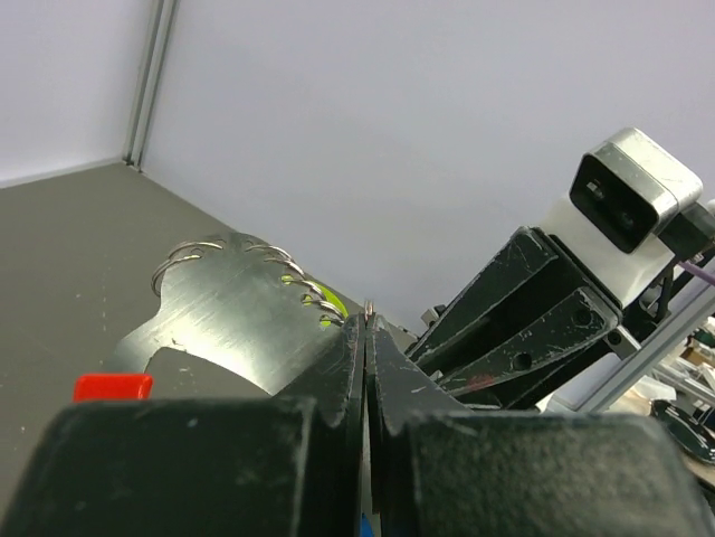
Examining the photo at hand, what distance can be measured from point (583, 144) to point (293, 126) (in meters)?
0.476

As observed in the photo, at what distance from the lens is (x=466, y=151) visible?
704mm

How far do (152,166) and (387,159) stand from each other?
1.629ft

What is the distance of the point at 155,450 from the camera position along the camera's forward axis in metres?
0.032

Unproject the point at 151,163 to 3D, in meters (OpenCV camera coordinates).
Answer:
(-0.435, -0.216, 0.890)

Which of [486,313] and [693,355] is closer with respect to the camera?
[486,313]

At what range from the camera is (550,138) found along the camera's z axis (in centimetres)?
66.2

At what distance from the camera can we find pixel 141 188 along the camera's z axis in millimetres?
787

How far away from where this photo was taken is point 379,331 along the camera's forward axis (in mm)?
126

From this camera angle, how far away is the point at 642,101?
611mm

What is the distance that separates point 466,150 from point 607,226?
1.759 feet

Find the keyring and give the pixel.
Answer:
[229,319]

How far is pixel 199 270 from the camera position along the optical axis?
151 mm

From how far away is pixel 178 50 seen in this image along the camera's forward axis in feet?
2.565

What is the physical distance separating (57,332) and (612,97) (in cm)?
78.1

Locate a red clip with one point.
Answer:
(112,386)

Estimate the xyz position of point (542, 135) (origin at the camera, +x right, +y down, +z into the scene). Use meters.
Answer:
(0.274, -0.203, 0.664)

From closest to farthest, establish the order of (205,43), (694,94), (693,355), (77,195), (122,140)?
(694,94) < (77,195) < (205,43) < (122,140) < (693,355)

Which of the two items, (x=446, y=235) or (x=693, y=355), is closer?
(x=446, y=235)
